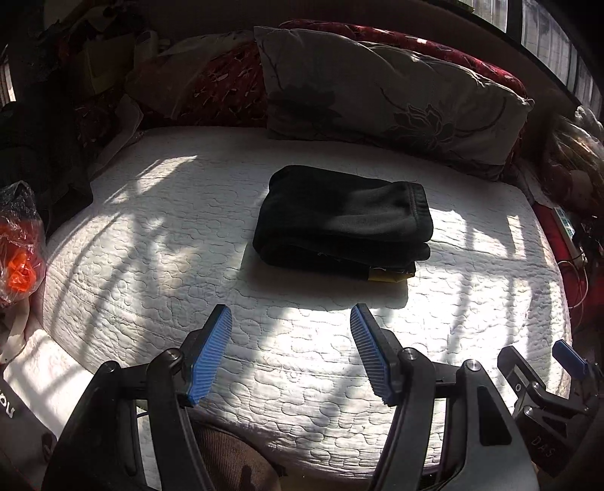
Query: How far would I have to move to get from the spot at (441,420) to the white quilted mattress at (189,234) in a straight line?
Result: The distance of the spot at (441,420) from the white quilted mattress at (189,234) is about 37.3 cm.
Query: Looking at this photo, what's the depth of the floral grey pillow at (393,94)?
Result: The floral grey pillow at (393,94) lies at roughly 37.1 cm from the camera.
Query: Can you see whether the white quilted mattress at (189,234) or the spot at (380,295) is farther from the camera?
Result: Between the white quilted mattress at (189,234) and the spot at (380,295), the object deeper in the scene is the white quilted mattress at (189,234).
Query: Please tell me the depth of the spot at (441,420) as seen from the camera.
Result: From the lens, the spot at (441,420) is about 15.4 cm away.
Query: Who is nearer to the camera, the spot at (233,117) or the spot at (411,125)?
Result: The nearer to the camera, of the spot at (233,117) and the spot at (411,125), is the spot at (411,125).
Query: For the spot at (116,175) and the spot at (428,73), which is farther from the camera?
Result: Depth comparison of the spot at (116,175) and the spot at (428,73): the farther is the spot at (116,175).
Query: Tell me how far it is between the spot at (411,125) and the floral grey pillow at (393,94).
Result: Taking depth into account, the spot at (411,125) and the floral grey pillow at (393,94) are 8.3 cm apart.
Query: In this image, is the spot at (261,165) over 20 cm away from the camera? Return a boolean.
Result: true
